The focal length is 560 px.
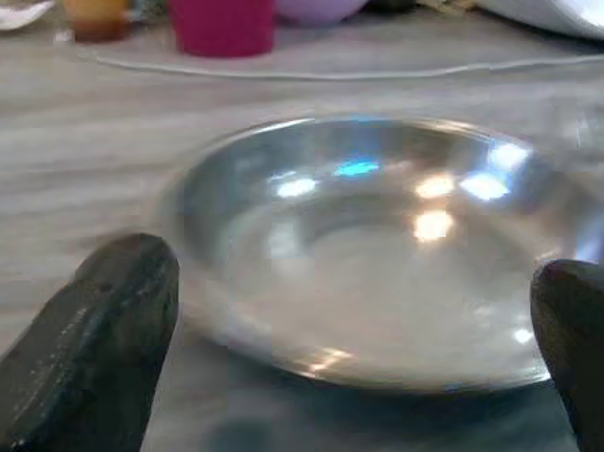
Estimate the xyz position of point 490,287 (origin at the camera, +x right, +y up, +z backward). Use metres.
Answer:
(0.064, -0.021, -0.186)

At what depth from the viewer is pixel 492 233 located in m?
0.207

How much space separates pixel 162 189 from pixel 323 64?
276mm

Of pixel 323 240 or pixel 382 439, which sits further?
pixel 323 240

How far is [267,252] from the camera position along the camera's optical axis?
7.87 inches

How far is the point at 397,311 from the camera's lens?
178mm

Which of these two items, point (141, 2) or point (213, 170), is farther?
point (141, 2)

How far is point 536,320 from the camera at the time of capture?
10.0 centimetres

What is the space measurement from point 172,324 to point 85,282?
2.6 centimetres

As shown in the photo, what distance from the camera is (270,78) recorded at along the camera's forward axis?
398 millimetres

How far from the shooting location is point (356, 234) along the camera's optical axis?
0.696 ft

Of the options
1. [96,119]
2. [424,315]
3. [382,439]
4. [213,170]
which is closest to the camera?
[382,439]

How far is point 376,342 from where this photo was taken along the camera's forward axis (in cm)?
16.5

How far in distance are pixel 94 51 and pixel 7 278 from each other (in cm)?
30.9

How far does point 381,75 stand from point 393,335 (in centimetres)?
27.6

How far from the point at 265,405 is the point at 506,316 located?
82 mm

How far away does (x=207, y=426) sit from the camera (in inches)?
5.48

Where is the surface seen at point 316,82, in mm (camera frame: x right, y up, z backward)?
(11, 102, -394)

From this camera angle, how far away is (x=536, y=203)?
206mm

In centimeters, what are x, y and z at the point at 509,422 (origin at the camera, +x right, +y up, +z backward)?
(5.4, -5.1, -14.0)

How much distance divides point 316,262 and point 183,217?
0.049m

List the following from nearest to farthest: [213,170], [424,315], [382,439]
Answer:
[382,439] < [424,315] < [213,170]

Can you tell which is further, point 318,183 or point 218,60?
point 218,60
